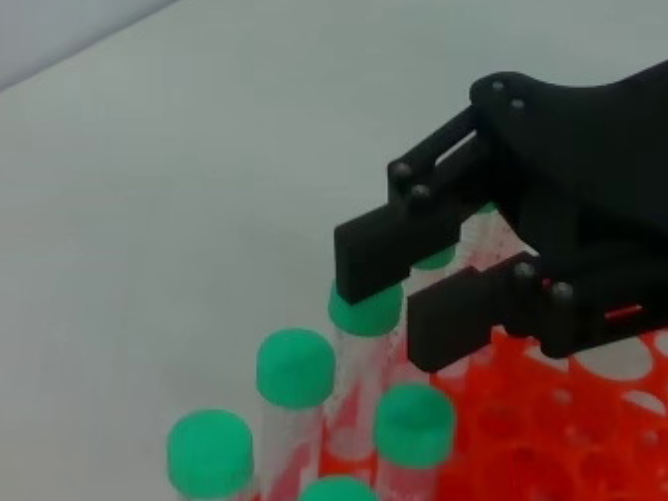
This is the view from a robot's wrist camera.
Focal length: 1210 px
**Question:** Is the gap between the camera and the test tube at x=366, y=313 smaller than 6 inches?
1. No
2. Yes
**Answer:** 1

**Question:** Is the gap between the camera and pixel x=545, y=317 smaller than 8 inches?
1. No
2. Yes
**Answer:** 1

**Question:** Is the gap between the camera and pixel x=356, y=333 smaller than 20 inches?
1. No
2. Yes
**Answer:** 2

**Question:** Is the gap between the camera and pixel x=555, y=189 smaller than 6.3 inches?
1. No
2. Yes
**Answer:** 1

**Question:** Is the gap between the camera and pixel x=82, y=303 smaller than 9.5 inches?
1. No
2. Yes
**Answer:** 1

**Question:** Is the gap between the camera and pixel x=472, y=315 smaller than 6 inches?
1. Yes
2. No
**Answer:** 2

